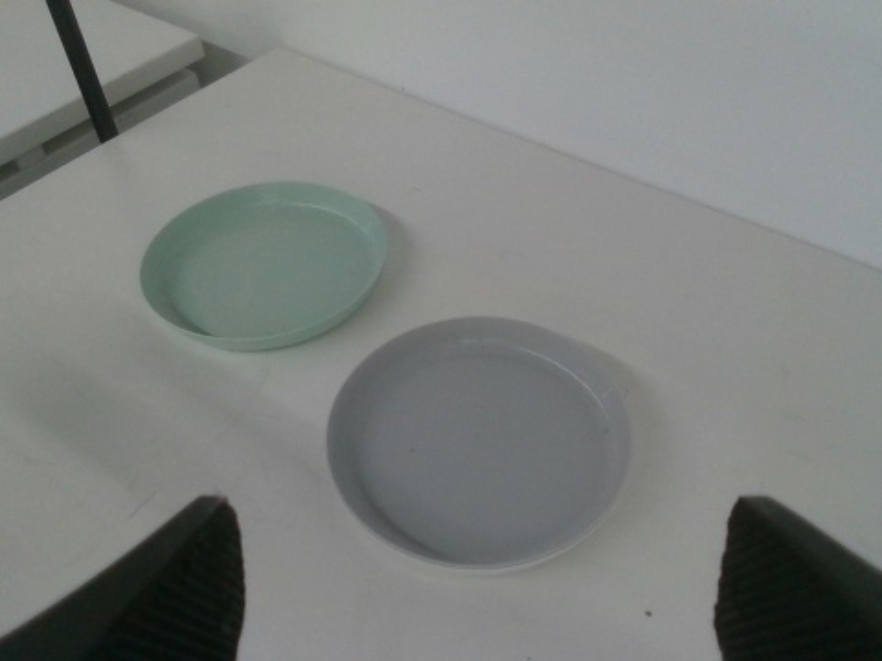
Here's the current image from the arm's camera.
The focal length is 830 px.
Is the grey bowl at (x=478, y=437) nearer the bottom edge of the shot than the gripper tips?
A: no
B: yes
A
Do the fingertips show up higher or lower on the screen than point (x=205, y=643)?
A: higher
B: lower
A
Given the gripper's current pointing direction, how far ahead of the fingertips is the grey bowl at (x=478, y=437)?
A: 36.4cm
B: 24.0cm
A
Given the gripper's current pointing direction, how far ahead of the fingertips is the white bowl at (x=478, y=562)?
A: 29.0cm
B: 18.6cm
A
